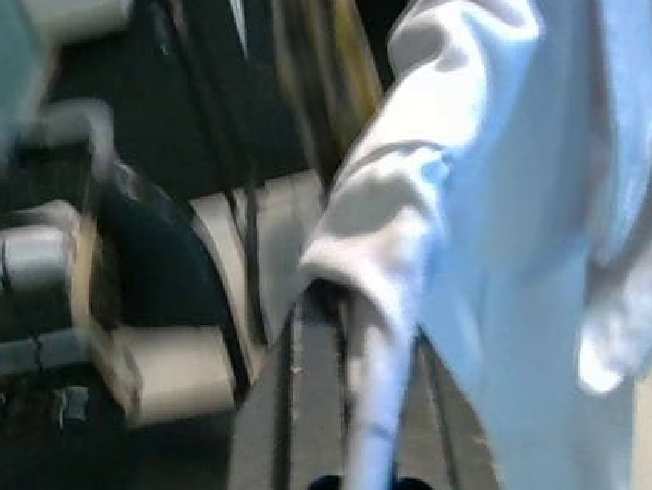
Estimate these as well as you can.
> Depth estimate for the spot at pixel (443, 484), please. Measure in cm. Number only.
6.8
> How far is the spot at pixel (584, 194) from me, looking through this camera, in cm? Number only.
16.7
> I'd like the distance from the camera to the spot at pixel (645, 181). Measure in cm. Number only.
16.3
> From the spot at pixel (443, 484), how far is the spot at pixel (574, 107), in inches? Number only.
4.6
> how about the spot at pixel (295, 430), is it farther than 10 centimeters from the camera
nope
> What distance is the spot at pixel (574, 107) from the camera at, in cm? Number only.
15.5
